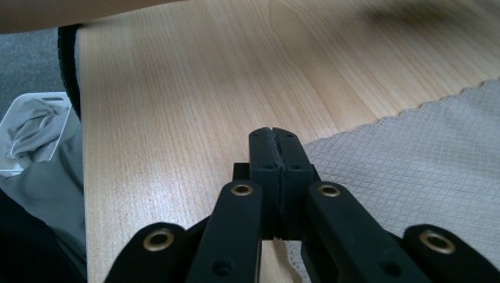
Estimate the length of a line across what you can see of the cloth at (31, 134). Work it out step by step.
Physical span ≈ 21.1 cm
Endpoints: (20, 165), (45, 102)
Span in the image = √((45 - 20)² + (165 - 102)²) = 68 px
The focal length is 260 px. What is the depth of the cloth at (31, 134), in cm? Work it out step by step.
Depth = focal length · physical span / span in the image = 260 · 21.1 / 68 = 80.7 cm
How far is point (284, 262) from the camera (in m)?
0.100
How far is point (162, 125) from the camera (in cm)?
13.8
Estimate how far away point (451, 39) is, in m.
0.165
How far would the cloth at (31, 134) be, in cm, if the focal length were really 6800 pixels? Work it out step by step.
Depth = focal length · physical span / span in the image = 6800 · 21.1 / 68 = 2110.0 cm
